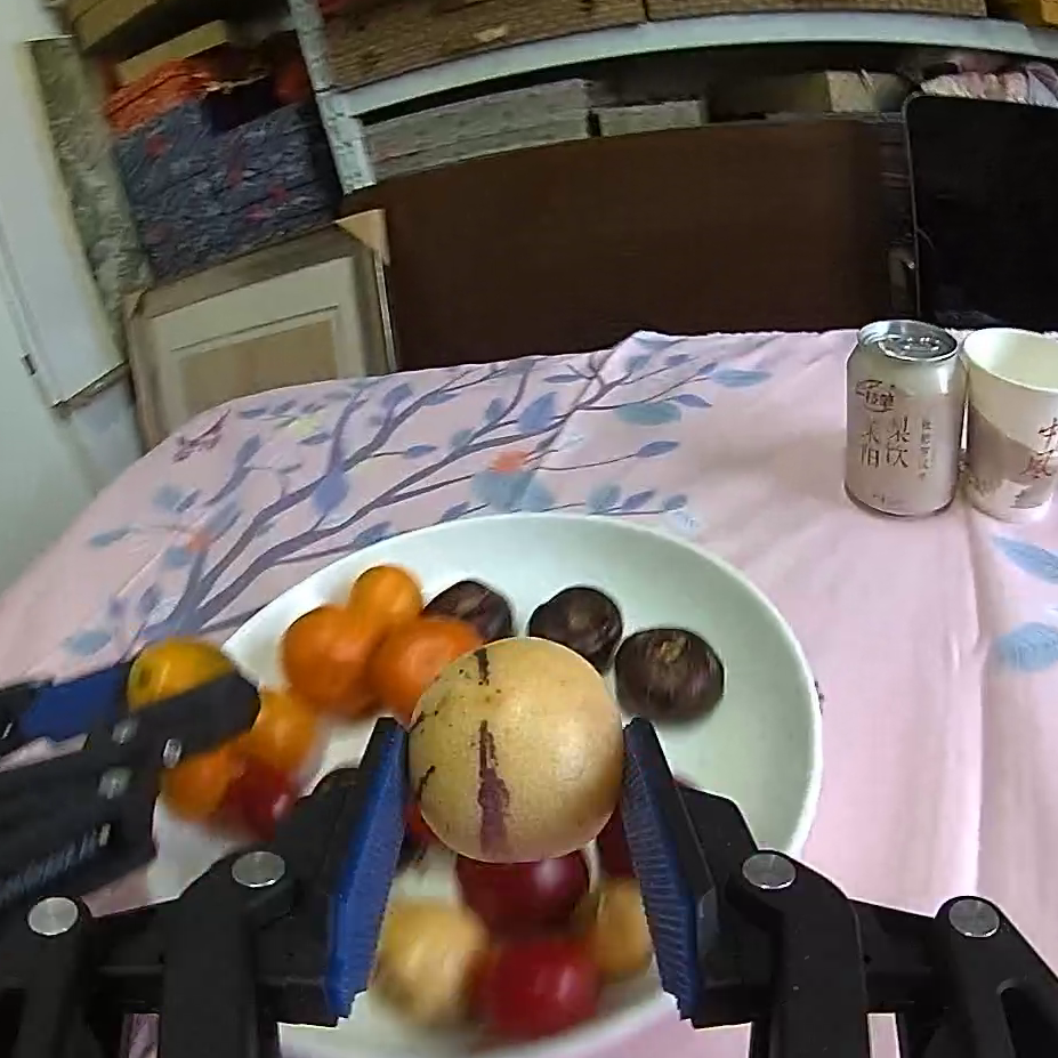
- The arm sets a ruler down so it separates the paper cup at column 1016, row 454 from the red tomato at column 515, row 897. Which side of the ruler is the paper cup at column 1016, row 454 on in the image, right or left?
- right
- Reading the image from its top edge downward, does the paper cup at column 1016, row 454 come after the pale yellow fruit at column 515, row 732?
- no
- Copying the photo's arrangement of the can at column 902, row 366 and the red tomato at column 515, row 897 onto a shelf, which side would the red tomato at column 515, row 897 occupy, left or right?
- left
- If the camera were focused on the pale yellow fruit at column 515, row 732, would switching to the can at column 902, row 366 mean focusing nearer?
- no
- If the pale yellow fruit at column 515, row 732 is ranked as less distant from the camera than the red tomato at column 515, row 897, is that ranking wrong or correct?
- correct
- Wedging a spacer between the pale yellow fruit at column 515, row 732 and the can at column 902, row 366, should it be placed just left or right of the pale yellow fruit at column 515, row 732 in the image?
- right
